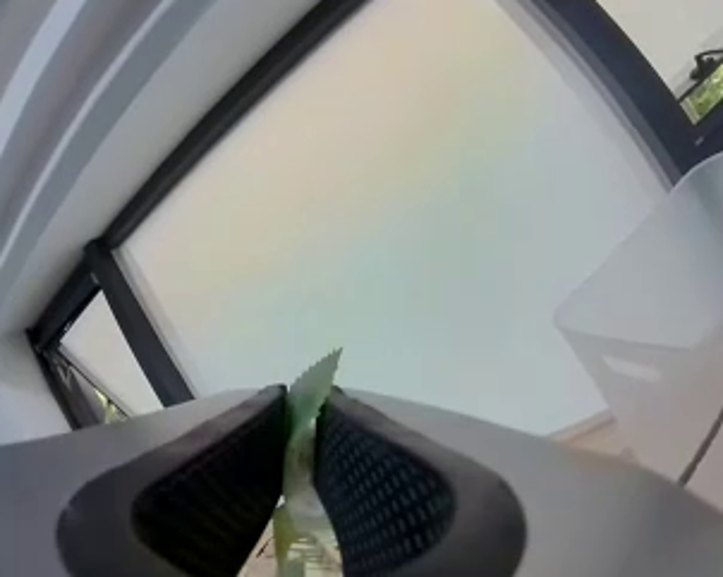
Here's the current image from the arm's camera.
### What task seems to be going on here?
The gripper seems to be picking up or carrying a thin, crinkled item.

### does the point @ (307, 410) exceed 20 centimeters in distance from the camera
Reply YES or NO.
NO

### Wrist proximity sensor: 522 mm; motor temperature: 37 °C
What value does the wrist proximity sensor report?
522 mm

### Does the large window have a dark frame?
Yes, the large window has a dark frame.

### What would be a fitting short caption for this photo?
Gripper holding something beside a window

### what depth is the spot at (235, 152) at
97.4 centimeters

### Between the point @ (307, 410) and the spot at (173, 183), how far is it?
115.9 centimeters

